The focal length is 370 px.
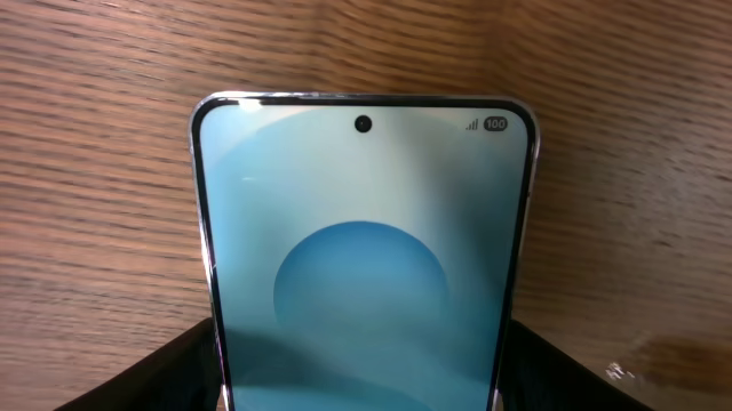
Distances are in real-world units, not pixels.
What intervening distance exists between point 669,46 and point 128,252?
13.5cm

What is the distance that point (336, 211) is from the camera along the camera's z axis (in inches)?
2.99

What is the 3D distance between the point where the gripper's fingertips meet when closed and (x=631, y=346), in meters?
0.079

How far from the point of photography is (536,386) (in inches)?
2.94

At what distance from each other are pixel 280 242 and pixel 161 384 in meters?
0.033

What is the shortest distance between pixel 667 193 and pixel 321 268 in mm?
88

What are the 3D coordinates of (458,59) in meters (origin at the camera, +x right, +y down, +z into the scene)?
(0.020, -0.032, 0.081)

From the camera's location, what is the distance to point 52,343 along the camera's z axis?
0.320 feet

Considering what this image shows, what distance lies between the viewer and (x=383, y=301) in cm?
8.2

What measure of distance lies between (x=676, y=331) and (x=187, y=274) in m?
0.137

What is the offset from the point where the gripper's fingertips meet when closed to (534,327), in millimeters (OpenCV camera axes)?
(48, 0, 8)

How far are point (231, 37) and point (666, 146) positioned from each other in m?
0.104

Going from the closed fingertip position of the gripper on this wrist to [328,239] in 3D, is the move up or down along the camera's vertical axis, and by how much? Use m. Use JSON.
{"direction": "up", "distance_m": 0.027}

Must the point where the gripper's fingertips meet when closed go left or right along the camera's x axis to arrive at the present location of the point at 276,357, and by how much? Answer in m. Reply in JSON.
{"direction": "left", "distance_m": 0.020}

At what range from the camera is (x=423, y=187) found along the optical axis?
75 mm

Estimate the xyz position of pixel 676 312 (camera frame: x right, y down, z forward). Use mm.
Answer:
(88, 30, 104)

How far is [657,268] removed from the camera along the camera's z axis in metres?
0.099

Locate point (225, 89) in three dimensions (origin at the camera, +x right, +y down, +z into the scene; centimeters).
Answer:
(-3.1, -2.6, 8.1)

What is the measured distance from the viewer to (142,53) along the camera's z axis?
77 millimetres

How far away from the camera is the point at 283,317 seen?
0.083 meters

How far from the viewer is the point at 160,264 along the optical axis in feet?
0.302

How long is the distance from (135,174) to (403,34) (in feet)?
0.223
